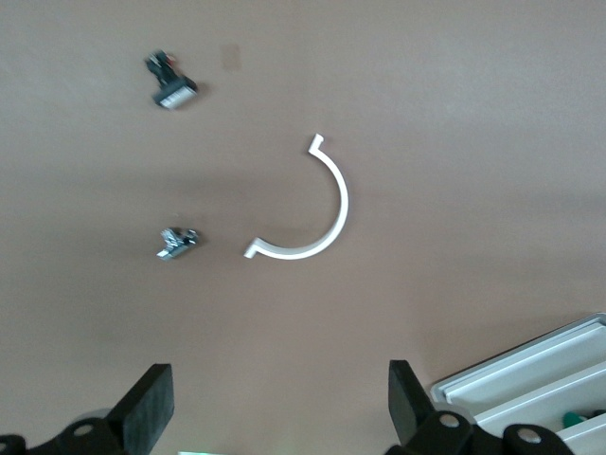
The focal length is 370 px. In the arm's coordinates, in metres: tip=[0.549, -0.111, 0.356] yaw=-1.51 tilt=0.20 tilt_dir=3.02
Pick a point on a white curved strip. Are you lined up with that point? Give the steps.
White curved strip: at (261, 246)
Where the gripper would land: (307, 203)
Offset right in the image: about -0.065 m
Offset up in the image: about -0.058 m
Image right, in the arm's axes = (cos(yaw), sin(yaw)) = (cos(-1.51), sin(-1.51)) = (0.061, -0.998)
Image up, in the arm's axes = (-sin(yaw), cos(yaw)) = (0.998, 0.061)
Move = offset right * image right + offset up * image up = -0.065 * (0.061, -0.998) + (-0.058) * (0.998, 0.061) = (-0.062, 0.061) m
Goal = tip + move = (0.549, -0.111) + (-0.062, 0.061) = (0.487, -0.050) m
Distance to move = sqrt((-0.062)^2 + 0.061^2) = 0.087 m
Lined up (within 0.02 m)? 0.087 >= 0.02, so no
